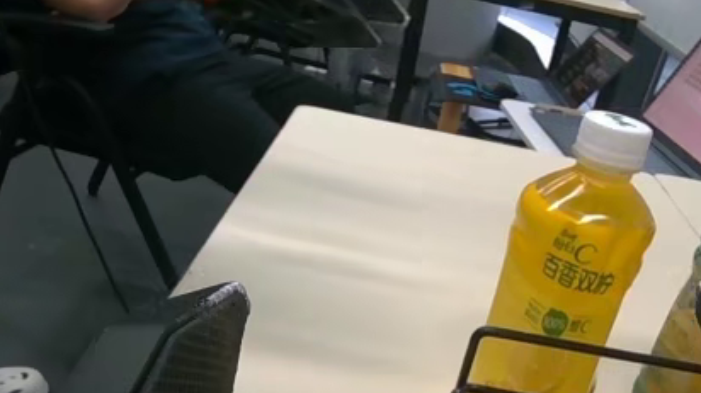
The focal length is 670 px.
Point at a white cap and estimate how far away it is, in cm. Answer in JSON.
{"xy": [613, 140], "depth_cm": 28.3}
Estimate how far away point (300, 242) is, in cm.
45.8
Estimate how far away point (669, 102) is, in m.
1.39
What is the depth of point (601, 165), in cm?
29.0
